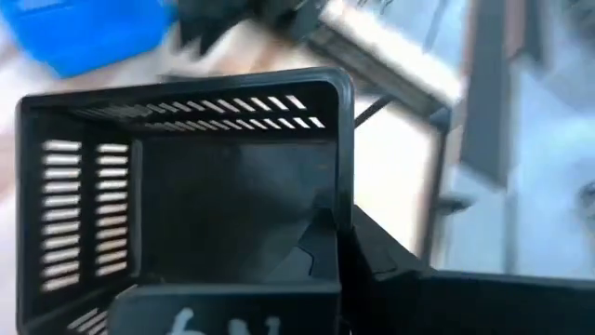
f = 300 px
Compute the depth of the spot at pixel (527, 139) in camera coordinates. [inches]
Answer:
around 85.2 inches
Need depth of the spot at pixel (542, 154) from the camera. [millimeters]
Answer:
around 2179 millimeters
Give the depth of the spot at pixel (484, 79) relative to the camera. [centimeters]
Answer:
around 216.7 centimeters
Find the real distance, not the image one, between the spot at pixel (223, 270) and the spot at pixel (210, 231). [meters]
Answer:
around 0.024 meters
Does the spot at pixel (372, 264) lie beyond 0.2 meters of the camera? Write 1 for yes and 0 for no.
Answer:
0
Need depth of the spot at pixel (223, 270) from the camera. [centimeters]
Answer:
around 17.5 centimeters
